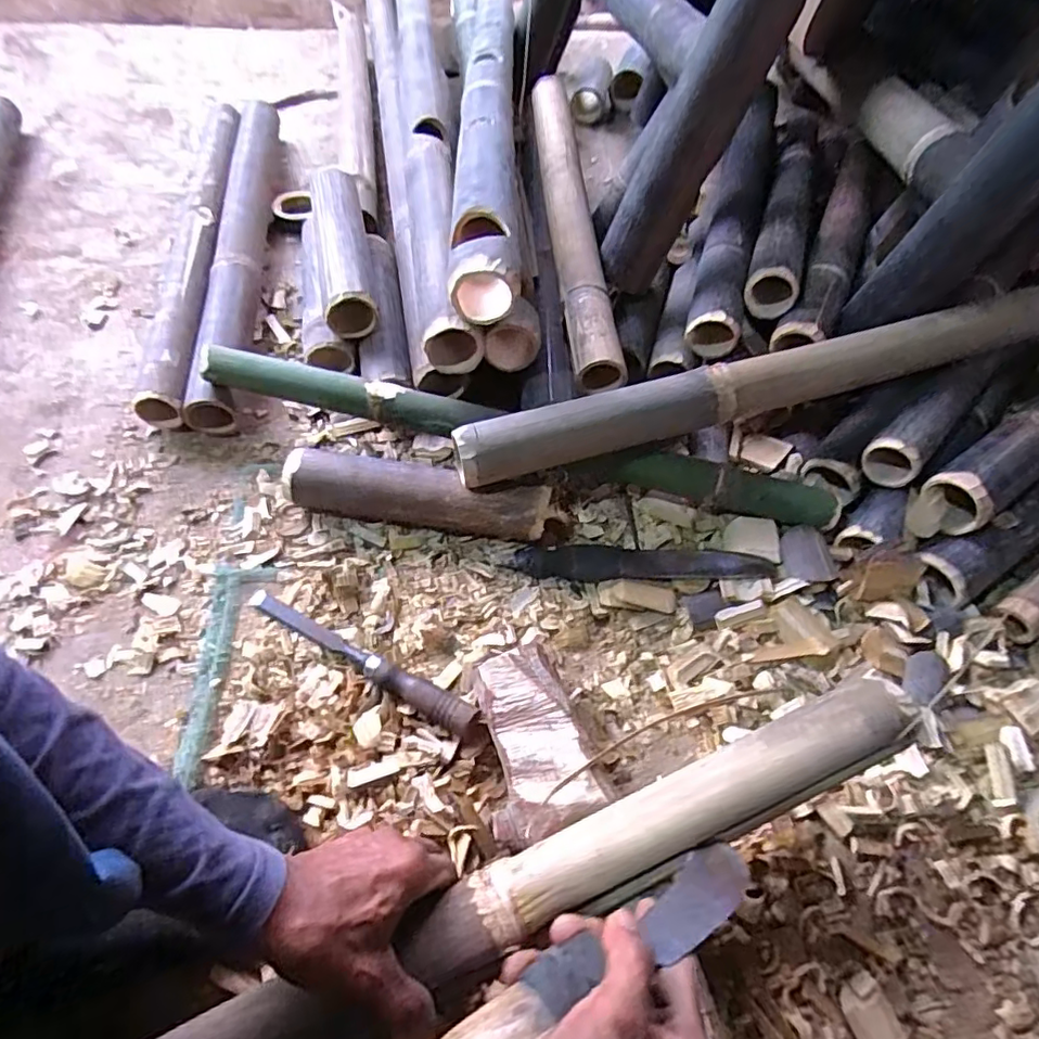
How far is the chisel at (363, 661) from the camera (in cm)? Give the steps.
Edge pixels: (257, 592), (476, 730)
Actual size ≈ 22.9 cm
Size in the image = √((476 - 257)² + (730 - 592)²) = 259 px
Focal length ≈ 610 px
Distance = focal length × actual size / size in the image = 610 × 22.9 / 259 = 53.9 cm
